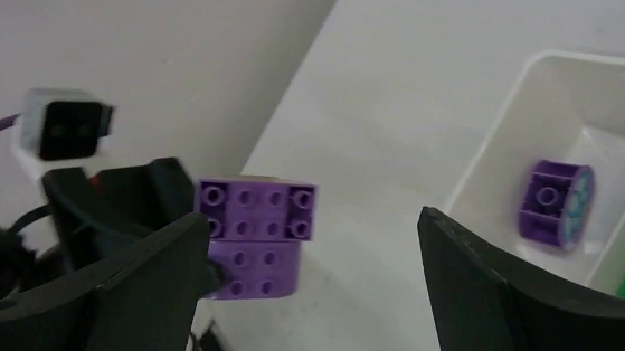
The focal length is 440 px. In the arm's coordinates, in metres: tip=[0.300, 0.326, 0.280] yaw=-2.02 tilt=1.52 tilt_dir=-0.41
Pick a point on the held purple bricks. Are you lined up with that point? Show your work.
Held purple bricks: pixel (254, 237)
Going straight down, the gripper lands at: (574, 348)
Gap right in the picture ≈ -0.079 m
Gap up in the picture ≈ 0.032 m
Picture right, in the arm's axes = (cos(yaw), sin(yaw)) = (cos(-2.02), sin(-2.02)) = (-0.434, -0.901)
Picture up, in the arm's axes = (-sin(yaw), cos(yaw)) = (0.901, -0.434)
Move = gap right × picture right + gap up × picture up = -0.079 × (-0.434, -0.901) + 0.032 × (0.901, -0.434) = (0.063, 0.057) m
Target = tip + move = (0.300, 0.326) + (0.063, 0.057) = (0.363, 0.383) m
Length of the move = √(0.063² + 0.057²) = 0.085 m
Lined up (within 0.02 m)? 0.085 ≥ 0.02, so no
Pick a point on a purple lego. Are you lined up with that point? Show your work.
Purple lego: pixel (554, 204)
Going straight down, the gripper lands at: (574, 348)
Gap right in the picture ≈ 0.028 m (as if seen from straight overhead; perspective puts the point's pixel left of the landing spot)
Gap up in the picture ≈ 0.081 m
Picture right, in the arm's axes = (cos(yaw), sin(yaw)) = (cos(-2.02), sin(-2.02)) = (-0.434, -0.901)
Picture up, in the arm's axes = (-sin(yaw), cos(yaw)) = (0.901, -0.434)
Move = gap right × picture right + gap up × picture up = 0.028 × (-0.434, -0.901) + 0.081 × (0.901, -0.434) = (0.061, -0.060) m
Target = tip + move = (0.300, 0.326) + (0.061, -0.060) = (0.361, 0.266) m
Length of the move = √(0.061² + (-0.060)²) = 0.086 m
Lined up (within 0.02 m)? 0.086 ≥ 0.02, so no
